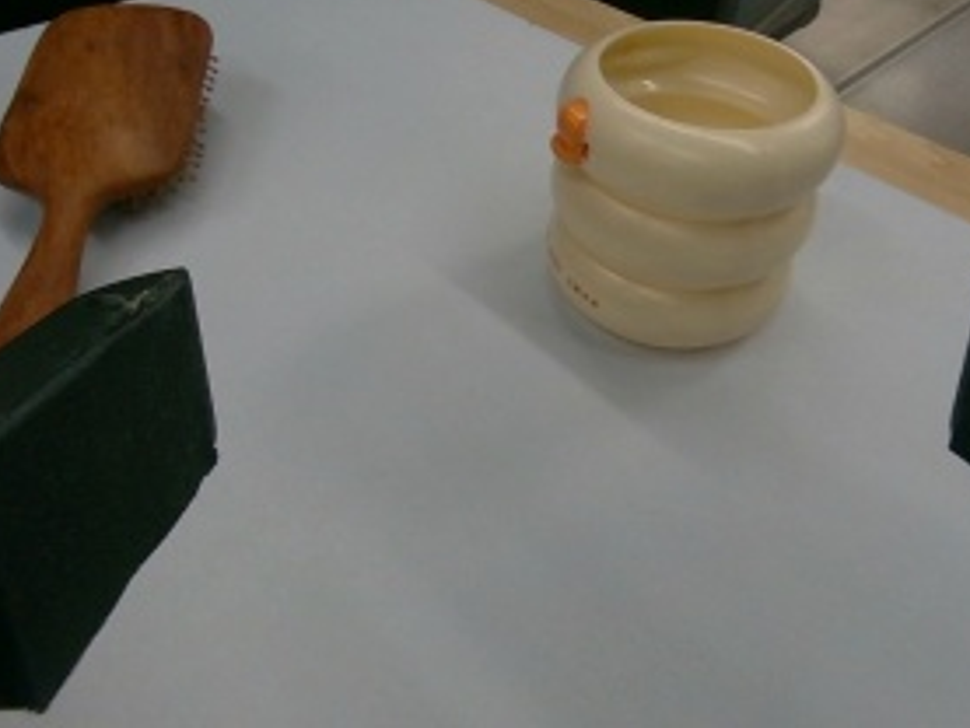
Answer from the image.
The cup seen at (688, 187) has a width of 10.1 cm.
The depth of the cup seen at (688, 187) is 24.8 cm.
